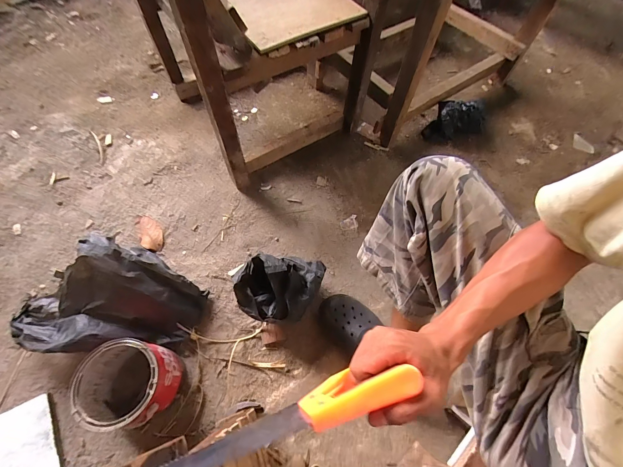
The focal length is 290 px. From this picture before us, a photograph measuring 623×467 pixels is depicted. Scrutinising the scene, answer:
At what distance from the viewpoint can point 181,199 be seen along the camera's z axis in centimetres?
92.1

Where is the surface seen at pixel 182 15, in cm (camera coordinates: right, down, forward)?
(-22.0, -37.3, 49.7)

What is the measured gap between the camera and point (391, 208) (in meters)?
0.530

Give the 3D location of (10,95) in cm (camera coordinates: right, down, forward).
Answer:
(-110.3, -50.6, 106.5)

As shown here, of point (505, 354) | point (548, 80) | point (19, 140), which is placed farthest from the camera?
point (548, 80)

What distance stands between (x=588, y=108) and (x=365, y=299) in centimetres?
133.9

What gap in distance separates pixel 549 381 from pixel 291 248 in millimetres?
621

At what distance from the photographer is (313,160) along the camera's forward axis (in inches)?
39.63

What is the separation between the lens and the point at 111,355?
2.047 ft

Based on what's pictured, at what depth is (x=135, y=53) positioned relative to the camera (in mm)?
1200

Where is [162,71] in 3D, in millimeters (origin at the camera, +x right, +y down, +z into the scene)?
(-586, -640, 1148)

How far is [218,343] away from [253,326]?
0.094 m

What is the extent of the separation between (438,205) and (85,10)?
69.55 inches

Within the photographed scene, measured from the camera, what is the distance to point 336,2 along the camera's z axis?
713 mm

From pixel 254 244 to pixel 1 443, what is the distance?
661mm

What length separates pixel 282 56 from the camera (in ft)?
2.222

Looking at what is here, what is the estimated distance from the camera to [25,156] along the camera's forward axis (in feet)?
3.119

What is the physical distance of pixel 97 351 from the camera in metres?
0.558

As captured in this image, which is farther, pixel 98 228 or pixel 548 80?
pixel 548 80

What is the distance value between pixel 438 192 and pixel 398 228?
9.5cm

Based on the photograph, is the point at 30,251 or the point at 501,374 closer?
the point at 501,374

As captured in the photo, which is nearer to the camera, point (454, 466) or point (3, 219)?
point (454, 466)

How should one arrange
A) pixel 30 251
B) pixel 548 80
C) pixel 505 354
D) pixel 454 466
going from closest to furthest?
pixel 505 354 → pixel 454 466 → pixel 30 251 → pixel 548 80
